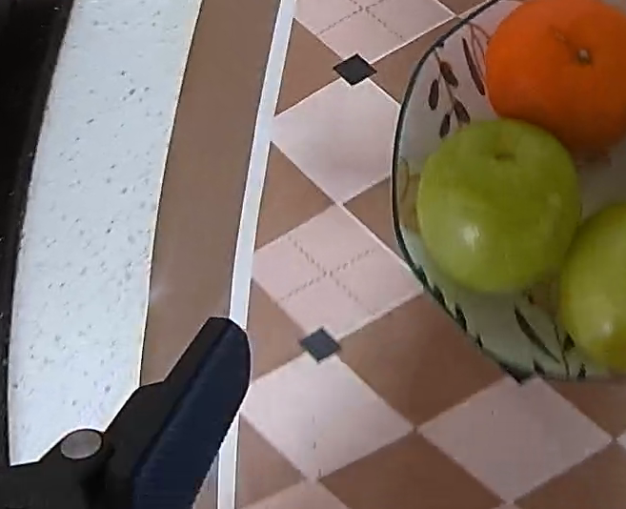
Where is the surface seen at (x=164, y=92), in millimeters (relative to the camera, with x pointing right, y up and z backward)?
(-76, 77, -278)

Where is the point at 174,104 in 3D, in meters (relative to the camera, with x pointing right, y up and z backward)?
(-0.070, 0.070, -0.276)

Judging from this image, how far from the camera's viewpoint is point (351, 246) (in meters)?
0.250

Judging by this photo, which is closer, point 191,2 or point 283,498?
point 283,498

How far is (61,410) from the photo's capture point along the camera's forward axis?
28.3cm

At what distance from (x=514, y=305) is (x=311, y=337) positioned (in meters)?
0.087

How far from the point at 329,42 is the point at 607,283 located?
0.542 feet

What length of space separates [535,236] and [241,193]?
137 millimetres

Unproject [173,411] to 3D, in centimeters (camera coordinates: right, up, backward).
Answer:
(-2.4, -2.6, -9.3)

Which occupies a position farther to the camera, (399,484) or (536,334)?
(399,484)

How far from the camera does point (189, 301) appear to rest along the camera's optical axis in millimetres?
266

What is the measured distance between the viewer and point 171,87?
0.277m

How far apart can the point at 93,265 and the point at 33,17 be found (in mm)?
154

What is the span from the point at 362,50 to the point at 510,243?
0.126 metres

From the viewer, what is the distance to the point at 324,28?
25.9cm

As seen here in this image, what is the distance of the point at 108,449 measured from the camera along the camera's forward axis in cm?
8.5

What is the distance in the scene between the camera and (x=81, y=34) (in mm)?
295

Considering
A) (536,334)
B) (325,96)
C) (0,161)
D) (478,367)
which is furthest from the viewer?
(0,161)

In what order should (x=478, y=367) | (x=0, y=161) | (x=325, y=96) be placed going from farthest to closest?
(x=0, y=161), (x=325, y=96), (x=478, y=367)

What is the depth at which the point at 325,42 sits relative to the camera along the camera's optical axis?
10.18 inches

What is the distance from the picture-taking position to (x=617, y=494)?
0.215 metres

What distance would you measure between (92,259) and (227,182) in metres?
0.083

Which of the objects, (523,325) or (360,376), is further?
(360,376)
